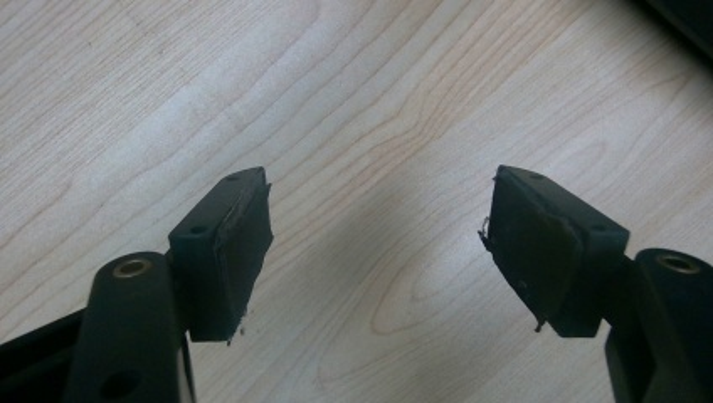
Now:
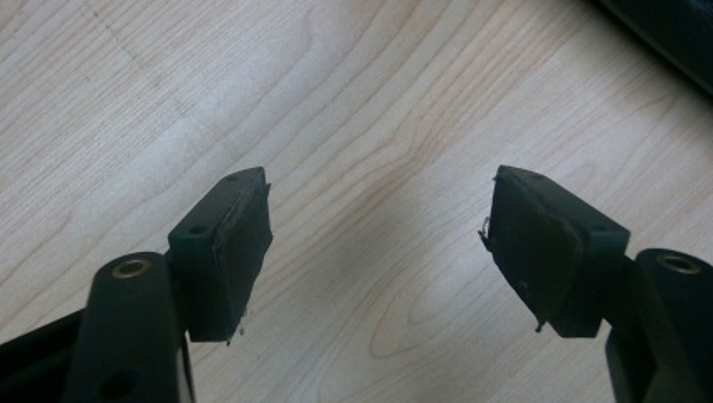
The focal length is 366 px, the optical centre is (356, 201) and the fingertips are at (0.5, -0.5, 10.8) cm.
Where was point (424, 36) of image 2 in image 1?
[434, 8]
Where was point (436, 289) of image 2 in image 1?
[440, 266]
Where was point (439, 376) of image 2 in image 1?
[441, 354]
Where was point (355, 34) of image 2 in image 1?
[364, 5]
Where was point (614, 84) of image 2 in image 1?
[627, 61]
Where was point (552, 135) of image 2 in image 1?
[561, 112]
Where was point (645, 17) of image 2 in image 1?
out of view
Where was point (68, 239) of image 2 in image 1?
[67, 206]
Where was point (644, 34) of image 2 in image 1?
[661, 8]
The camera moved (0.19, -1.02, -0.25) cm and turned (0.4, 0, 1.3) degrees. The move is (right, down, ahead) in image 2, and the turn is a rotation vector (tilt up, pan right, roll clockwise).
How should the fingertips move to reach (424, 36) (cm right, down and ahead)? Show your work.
Match in image 1: (434, 8)
Lens distortion: small
Corrected for the turn = (434, 8) rotated by (-0.4, 0, -1.3) degrees = (429, 10)
Shift in y = 10 - 36 = -26 px
Pixels from centre = 10 - 201 = -191 px
Depth = (focal length · move down - pixels from centre · move ahead) / shift = (366 · (-1.02) - (-191) · (-0.25)) / (-26) = (-373.32 - 47.75) / (-26) = -421.07 / (-26) = 16.2 cm
Right of the camera = (x - centre x) · depth / focal length = (424 - 356) · 16.2 / 366 = 3.0 cm
Down from the camera = (y - centre y) · depth / focal length = (36 - 201) · 16.2 / 366 = -7.3 cm
From the fingertips = (right, down, depth) - fingertips = (3.0, -7.3, 16.2) - (0.5, -0.5, 10.8) = (2.5, -6.8, 5.4) cm
Between the fingers? no
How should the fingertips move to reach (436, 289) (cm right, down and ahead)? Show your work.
Match in image 1: (440, 266)
Lens distortion: small
Corrected for the turn = (440, 266) rotated by (-0.4, 0, -1.3) degrees = (442, 267)
Shift in y = 267 - 289 = -22 px
Pixels from centre = 267 - 201 = 66 px
Depth = (focal length · move down - pixels from centre · move ahead) / shift = (366 · (-1.02) - 66 · (-0.25)) / (-22) = (-373.32 - (-16.5)) / (-22) = -356.82 / (-22) = 16.2 cm
Right of the camera = (x - centre x) · depth / focal length = (436 - 356) · 16.2 / 366 = 3.5 cm
Down from the camera = (y - centre y) · depth / focal length = (289 - 201) · 16.2 / 366 = 3.9 cm
From the fingertips = (right, down, depth) - fingertips = (3.5, 3.9, 16.2) - (0.5, -0.5, 10.8) = (3.0, 4.4, 5.4) cm
Between the fingers? no
